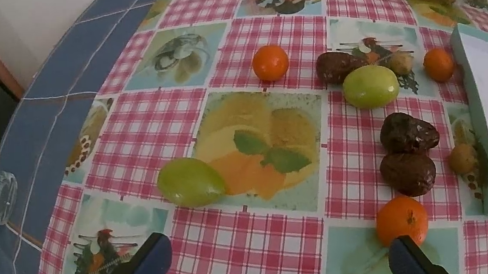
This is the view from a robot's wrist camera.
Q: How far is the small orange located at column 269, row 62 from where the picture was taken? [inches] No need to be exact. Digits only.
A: 9
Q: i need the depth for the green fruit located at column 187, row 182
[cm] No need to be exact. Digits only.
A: 18
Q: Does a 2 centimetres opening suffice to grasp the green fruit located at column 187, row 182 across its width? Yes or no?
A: no
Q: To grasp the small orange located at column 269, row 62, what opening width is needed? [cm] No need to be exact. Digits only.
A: 3
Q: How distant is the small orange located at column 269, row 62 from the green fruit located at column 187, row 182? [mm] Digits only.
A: 133
